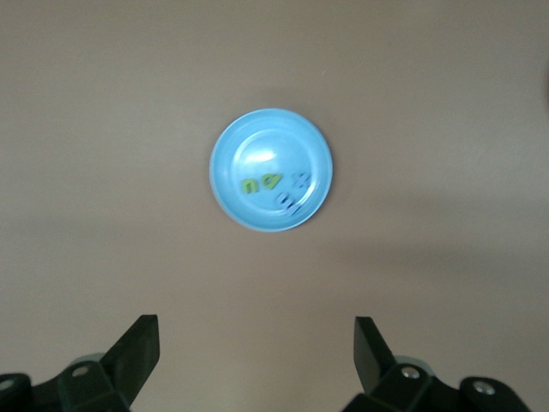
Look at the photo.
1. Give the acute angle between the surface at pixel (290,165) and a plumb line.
About 89 deg
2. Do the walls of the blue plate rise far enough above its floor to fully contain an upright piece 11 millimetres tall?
Yes
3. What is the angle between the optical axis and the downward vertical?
About 9 deg
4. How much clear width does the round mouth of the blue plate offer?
About 189 millimetres
